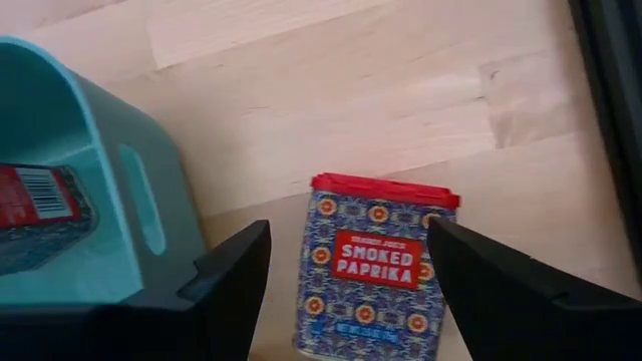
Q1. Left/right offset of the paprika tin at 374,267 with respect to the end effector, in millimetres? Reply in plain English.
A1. The arm's lateral step to align the jaws with the paprika tin at 374,267 is 14mm right.

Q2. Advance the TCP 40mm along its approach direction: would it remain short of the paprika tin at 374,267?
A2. No.

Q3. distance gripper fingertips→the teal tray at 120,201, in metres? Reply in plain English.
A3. Distance from the claw tips to the teal tray at 120,201 is estimated at 0.085m.

